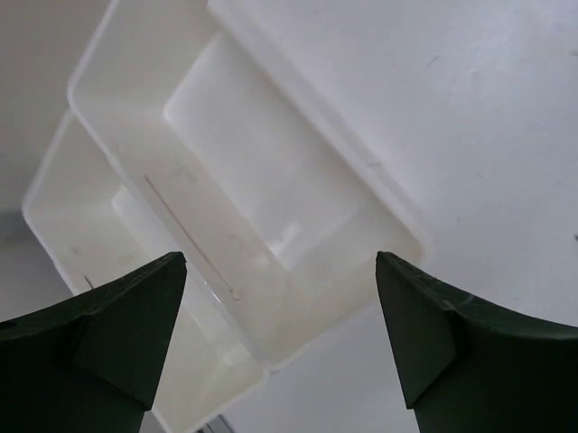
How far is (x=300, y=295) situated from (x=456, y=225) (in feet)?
0.472

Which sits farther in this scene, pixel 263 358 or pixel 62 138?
pixel 62 138

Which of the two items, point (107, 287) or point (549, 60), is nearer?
point (107, 287)

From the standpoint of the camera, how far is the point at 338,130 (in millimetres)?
282

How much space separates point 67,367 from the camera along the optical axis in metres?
0.074

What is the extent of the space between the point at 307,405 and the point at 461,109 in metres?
0.302

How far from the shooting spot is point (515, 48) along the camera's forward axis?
0.226 meters

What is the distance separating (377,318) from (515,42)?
0.224m

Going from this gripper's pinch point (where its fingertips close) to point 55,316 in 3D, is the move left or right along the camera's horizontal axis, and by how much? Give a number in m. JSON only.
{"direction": "left", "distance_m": 0.049}

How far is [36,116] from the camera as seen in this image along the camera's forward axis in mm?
393

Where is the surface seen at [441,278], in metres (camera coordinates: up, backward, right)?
(-0.044, -0.273, 0.116)

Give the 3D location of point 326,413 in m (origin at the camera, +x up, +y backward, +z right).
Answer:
(-0.188, -0.344, 0.034)

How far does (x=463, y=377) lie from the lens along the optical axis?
74 mm

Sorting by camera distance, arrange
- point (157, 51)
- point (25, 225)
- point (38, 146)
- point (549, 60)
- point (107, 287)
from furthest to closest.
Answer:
point (25, 225) → point (38, 146) → point (157, 51) → point (549, 60) → point (107, 287)

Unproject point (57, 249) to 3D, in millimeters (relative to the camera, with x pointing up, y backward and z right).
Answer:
(-28, -347, -232)

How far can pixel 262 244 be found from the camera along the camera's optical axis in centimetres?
33.0

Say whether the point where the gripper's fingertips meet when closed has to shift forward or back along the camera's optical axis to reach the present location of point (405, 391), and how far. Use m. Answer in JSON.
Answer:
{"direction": "back", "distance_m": 0.036}

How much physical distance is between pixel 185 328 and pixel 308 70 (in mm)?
287

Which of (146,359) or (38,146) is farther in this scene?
(38,146)

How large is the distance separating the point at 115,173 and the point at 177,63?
0.140 metres

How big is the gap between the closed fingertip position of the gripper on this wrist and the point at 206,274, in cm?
12.4

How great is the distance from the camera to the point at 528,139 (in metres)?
0.232

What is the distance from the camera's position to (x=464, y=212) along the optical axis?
257 millimetres

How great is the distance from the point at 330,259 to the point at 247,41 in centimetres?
20.3

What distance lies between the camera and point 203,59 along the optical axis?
325 mm

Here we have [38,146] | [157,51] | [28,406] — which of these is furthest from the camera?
[38,146]

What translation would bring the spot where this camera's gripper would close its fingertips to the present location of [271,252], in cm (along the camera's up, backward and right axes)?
(-1.2, -18.1, -1.3)
